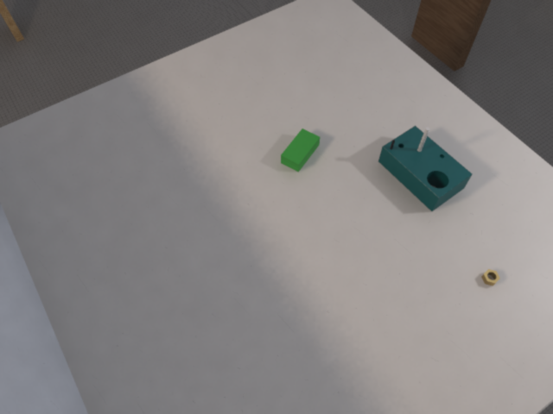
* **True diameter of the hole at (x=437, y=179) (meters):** 0.032
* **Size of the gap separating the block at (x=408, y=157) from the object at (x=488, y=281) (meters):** 0.116
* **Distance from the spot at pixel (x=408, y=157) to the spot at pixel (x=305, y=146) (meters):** 0.163
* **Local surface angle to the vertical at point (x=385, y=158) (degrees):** 0
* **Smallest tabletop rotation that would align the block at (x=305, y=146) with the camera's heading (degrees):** 34
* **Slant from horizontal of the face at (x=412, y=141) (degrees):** 0
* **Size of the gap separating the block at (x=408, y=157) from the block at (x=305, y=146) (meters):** 0.101
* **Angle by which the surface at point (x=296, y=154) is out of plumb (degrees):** 90
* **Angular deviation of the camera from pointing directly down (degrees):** 31
